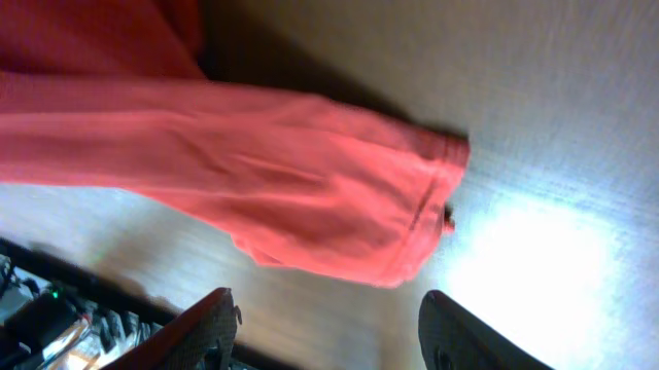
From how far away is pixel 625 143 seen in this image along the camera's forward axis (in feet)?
0.634

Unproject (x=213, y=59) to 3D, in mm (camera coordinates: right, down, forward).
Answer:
(-85, -95, 251)

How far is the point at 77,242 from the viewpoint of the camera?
1.457 ft

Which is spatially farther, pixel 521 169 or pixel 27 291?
pixel 27 291

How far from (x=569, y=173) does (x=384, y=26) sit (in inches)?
5.88

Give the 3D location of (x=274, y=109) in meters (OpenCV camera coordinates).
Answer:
(-0.033, -0.047, 0.209)

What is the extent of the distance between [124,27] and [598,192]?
0.312m

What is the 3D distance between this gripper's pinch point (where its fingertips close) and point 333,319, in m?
0.278

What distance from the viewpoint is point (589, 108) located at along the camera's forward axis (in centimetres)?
19.1

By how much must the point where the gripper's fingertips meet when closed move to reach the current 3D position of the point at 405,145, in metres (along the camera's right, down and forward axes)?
(0.052, -0.060, 0.124)

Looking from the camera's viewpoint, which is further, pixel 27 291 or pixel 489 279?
pixel 27 291

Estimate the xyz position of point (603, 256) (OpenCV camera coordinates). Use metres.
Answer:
(0.192, 0.050, 0.229)

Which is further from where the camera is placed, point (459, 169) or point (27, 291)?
point (27, 291)

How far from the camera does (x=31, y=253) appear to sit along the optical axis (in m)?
0.503

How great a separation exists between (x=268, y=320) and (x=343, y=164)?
0.811 ft

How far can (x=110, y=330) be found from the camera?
1.554ft

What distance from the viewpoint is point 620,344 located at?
10.13 inches

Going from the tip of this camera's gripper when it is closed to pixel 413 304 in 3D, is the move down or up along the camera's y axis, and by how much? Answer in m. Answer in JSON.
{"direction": "down", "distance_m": 0.076}

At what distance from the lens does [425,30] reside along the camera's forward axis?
0.652 feet

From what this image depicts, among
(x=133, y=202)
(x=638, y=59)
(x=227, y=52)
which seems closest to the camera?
(x=638, y=59)

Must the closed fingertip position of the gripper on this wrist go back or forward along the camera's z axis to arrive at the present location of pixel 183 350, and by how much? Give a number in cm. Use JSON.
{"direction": "back", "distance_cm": 3.2}

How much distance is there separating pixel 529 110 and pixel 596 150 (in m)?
0.047

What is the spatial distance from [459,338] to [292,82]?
0.209 m

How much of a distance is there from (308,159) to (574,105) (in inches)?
6.43

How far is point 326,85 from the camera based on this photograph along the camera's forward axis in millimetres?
234

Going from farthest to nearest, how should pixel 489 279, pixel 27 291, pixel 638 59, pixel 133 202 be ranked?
pixel 27 291, pixel 133 202, pixel 489 279, pixel 638 59

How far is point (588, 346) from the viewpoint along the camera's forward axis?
267mm
